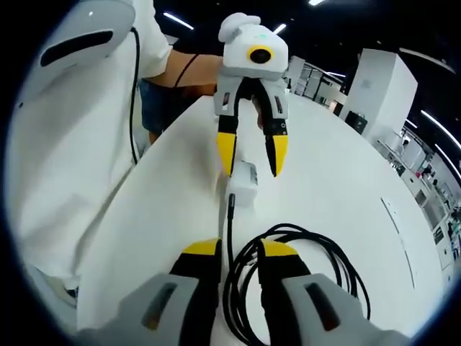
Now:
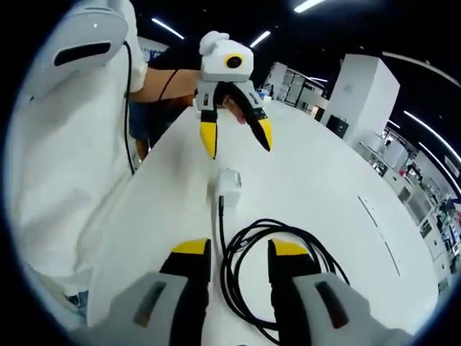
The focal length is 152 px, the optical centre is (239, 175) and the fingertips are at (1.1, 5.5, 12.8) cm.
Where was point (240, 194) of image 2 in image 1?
[255, 192]
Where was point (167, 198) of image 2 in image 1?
[173, 193]
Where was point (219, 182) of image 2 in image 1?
[231, 176]
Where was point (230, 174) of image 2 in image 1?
[244, 168]
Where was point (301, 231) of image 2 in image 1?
[323, 238]
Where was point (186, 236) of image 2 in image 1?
[196, 236]
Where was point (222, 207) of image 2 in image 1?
[233, 208]
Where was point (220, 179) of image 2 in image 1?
[232, 173]
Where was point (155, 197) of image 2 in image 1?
[161, 192]
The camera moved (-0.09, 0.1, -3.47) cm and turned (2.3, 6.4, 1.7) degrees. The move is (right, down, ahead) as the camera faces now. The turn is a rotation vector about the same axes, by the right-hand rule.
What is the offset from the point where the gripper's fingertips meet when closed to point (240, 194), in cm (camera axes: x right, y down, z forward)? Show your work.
Same point in image 1: (255, 192)
Lens distortion: small
With the camera's turn undone = (255, 192) rotated by (-2.3, -6.4, -1.7) degrees = (239, 198)
Parallax in y = 198 - 194 = 4 px, too small to triangulate
Depth by eye ~ 21.2 cm
Right of the camera ~ 0.2 cm
Down from the camera ~ 2.8 cm
Offset = (right, down, depth) - fingertips = (0.2, 2.8, 21.2) - (1.1, 5.5, 12.8) = (-0.9, -2.7, 8.4) cm
Between the fingers? no
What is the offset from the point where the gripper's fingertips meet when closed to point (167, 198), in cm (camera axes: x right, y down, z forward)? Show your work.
Same point in image 1: (173, 193)
Lens distortion: small
With the camera's turn undone = (173, 193) rotated by (-2.3, -6.4, -1.7) degrees = (152, 203)
Parallax in x = 152 - 167 = -15 px
Pixels from centre = 152 - 239 = -87 px
Depth = (focal length * move right - pixels from centre * move ahead) / parallax = (152 * (-0.09) - (-87) * (-3.47)) / (-15) = (-13.68 - 301.89) / (-15) = -315.57 / (-15) = 21.0 cm
Right of the camera ~ -10.8 cm
Down from the camera ~ 3.5 cm
Offset = (right, down, depth) - fingertips = (-10.8, 3.5, 21.0) - (1.1, 5.5, 12.8) = (-11.9, -2.0, 8.2) cm
Between the fingers? no
